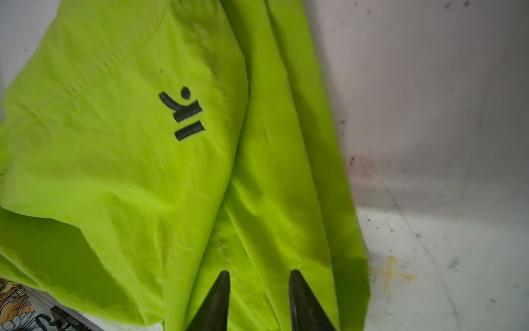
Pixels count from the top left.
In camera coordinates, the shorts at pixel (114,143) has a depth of 14 cm.
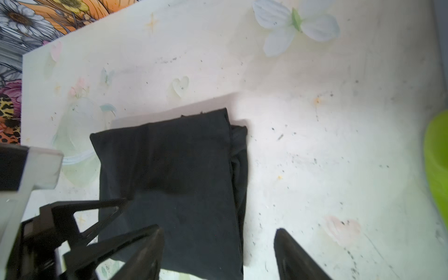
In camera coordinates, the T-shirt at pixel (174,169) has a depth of 24 cm.
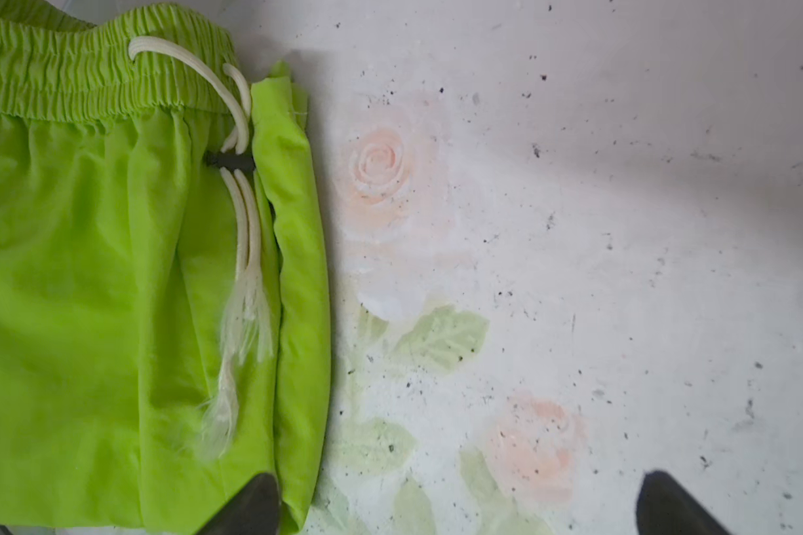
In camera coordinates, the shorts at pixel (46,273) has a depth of 25 cm.
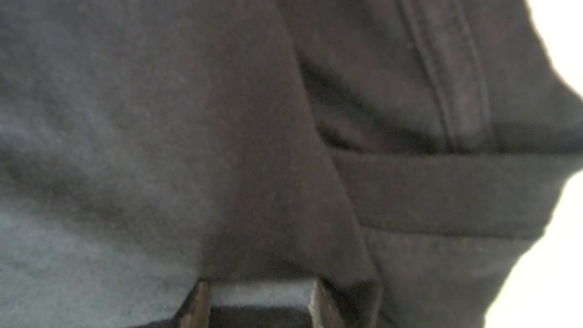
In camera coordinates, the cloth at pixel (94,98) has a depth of 7 cm.
